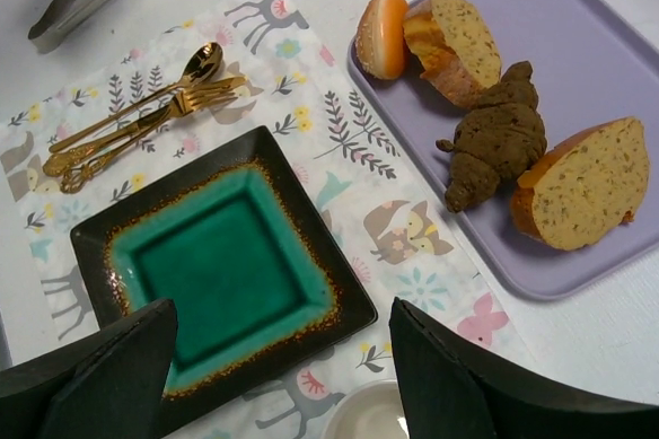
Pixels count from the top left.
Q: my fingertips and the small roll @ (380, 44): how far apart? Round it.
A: The gap is 32 centimetres.
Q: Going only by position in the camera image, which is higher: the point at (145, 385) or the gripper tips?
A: The gripper tips are higher in the camera image.
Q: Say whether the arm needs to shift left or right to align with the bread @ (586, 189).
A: Right.
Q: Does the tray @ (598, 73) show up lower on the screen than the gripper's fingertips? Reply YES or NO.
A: NO.
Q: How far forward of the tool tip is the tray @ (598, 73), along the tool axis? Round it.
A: Around 29 centimetres forward.
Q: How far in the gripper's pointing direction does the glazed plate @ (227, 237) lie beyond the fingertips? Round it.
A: Roughly 18 centimetres ahead of the tips.
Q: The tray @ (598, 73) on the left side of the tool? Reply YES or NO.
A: NO
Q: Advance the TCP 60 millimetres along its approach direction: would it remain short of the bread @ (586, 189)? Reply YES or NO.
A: YES
